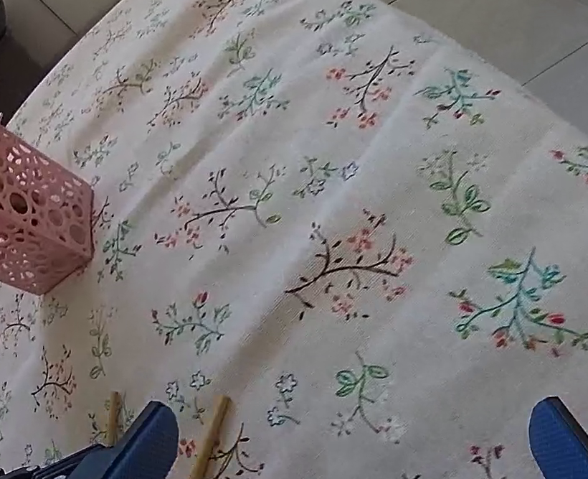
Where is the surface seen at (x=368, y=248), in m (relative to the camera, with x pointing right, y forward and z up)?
(0.033, 0.193, -0.004)

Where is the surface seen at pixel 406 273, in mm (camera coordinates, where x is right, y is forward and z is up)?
(47, 181, -14)

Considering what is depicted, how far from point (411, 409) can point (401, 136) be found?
5.03 inches

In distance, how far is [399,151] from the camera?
205mm

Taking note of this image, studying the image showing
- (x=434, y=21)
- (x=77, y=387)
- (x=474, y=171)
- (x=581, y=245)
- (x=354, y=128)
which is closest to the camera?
(x=581, y=245)

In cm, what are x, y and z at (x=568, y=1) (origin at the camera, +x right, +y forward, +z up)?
(40.3, 51.6, 38.7)

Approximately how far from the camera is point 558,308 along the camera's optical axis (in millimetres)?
144

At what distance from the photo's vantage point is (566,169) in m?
0.165

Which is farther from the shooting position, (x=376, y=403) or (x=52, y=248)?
(x=52, y=248)

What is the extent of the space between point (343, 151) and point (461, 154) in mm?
60

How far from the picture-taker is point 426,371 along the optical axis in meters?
0.160

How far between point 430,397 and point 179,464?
127 millimetres

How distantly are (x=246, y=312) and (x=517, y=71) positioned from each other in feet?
1.640

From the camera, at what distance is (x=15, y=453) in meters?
0.253

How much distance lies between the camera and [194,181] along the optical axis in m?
0.262

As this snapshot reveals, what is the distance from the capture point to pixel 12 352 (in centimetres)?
29.7

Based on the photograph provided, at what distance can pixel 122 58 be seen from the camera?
37.3 centimetres

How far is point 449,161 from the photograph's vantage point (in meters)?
0.191

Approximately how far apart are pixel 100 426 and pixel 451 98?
10.40 inches

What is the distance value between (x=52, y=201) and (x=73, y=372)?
0.113 meters

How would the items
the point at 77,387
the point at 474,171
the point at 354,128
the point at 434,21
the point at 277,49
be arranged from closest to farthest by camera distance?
the point at 474,171 → the point at 354,128 → the point at 77,387 → the point at 277,49 → the point at 434,21

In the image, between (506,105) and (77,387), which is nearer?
(506,105)

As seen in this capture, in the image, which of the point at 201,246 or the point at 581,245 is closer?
the point at 581,245
